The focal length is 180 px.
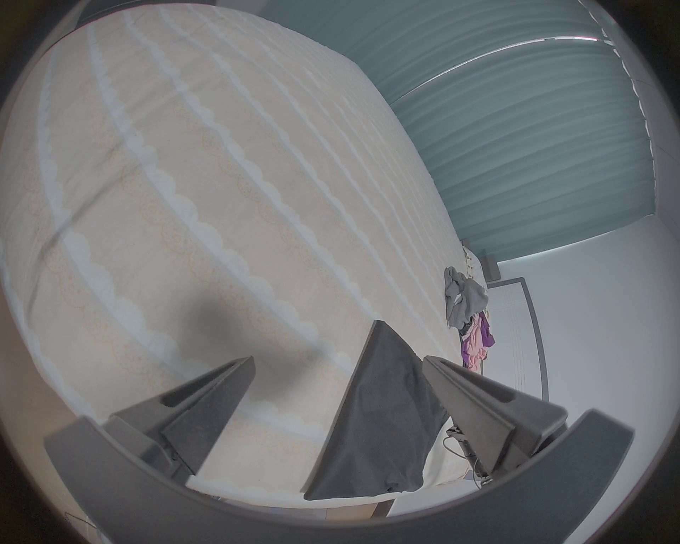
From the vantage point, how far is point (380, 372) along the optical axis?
0.665 feet

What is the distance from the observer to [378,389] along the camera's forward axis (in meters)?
0.192

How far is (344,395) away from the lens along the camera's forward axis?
6.85 inches

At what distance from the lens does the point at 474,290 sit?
0.519 metres

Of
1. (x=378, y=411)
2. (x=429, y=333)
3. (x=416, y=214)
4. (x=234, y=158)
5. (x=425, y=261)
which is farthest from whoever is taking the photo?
(x=416, y=214)

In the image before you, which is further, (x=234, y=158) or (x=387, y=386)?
(x=387, y=386)

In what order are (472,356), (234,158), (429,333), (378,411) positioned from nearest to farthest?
(234,158), (378,411), (429,333), (472,356)

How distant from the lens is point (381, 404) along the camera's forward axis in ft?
0.630

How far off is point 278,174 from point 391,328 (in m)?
0.236

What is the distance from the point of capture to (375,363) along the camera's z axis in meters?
0.200

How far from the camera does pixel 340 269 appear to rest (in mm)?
212

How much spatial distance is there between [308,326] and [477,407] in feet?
0.466

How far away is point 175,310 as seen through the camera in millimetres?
93

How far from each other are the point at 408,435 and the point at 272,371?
0.254 metres

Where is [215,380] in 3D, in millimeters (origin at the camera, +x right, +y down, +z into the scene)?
(-51, 45, 60)

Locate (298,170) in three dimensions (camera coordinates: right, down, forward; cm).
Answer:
(-4.9, -12.0, 19.6)

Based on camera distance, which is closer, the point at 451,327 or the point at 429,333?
the point at 429,333

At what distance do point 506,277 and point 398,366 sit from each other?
5.820ft

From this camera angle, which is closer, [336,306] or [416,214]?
[336,306]

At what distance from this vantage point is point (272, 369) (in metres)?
0.131

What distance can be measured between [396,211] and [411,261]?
0.364ft

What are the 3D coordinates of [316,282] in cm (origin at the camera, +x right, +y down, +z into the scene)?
(-2.3, 1.0, 18.3)

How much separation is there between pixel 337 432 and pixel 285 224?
8.24 inches
